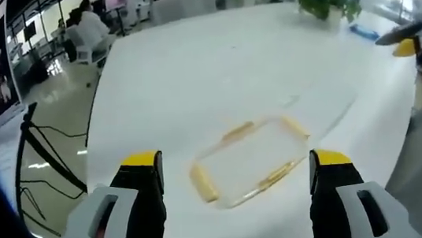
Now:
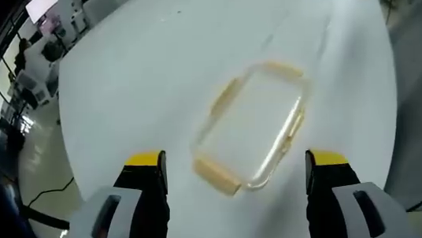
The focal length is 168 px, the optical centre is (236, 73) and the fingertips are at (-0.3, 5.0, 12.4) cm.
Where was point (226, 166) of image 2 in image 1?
[213, 181]
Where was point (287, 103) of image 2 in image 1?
[283, 156]
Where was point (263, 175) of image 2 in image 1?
[238, 197]
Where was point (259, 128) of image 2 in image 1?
[252, 164]
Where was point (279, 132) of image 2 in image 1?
[265, 173]
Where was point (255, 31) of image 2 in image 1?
[287, 88]
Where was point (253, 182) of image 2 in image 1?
[229, 199]
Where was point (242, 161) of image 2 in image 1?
[227, 183]
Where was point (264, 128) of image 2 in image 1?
[255, 166]
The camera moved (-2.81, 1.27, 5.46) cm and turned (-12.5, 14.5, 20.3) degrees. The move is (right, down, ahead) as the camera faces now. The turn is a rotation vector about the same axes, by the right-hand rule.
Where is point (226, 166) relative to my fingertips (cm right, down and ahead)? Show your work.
Same point in image 1: (213, 181)
Lens distortion: too large to triangulate
Depth: about 18.3 cm
Right of the camera: about -1.3 cm
Down from the camera: about 11.4 cm
From the fingertips = (right, down, depth) - fingertips = (-1.3, 11.4, 18.3) - (-0.3, 5.0, 12.4) = (-1.0, 6.4, 5.9) cm
Is that point where the fingertips would close? no
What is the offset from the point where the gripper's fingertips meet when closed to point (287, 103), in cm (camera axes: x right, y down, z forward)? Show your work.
Same point in image 1: (283, 156)
Lens distortion: too large to triangulate
Depth: about 22.9 cm
Right of the camera: about 7.3 cm
Down from the camera: about 4.3 cm
From the fingertips = (right, down, depth) - fingertips = (7.3, 4.3, 22.9) - (-0.3, 5.0, 12.4) = (7.6, -0.7, 10.5) cm
Is that point where the fingertips would close? no
